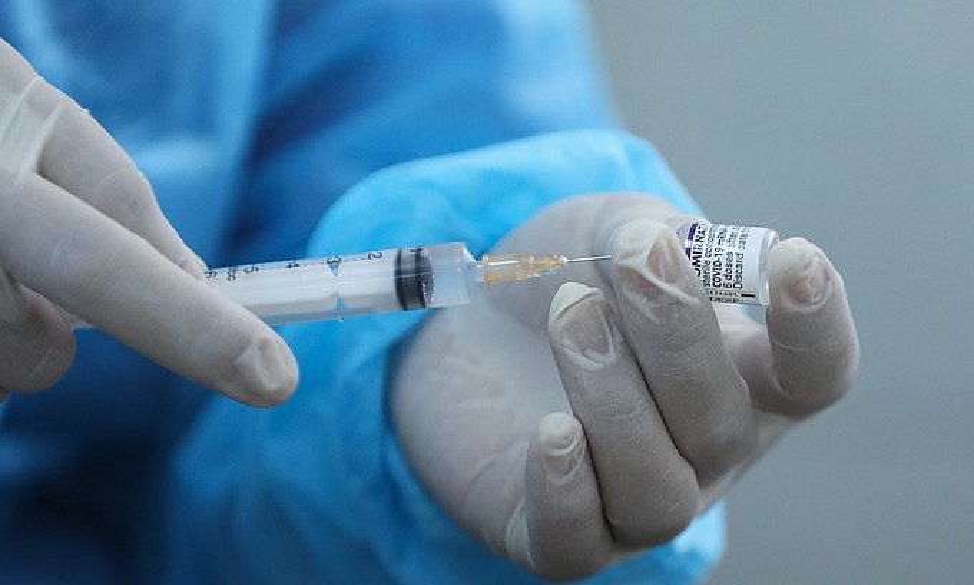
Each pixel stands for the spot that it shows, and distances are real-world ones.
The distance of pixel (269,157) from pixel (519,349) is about 9.9 cm.
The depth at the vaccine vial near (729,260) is 34.9 cm.
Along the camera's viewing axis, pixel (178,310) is 34.0 cm out.
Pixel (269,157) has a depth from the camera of 46.0 cm.
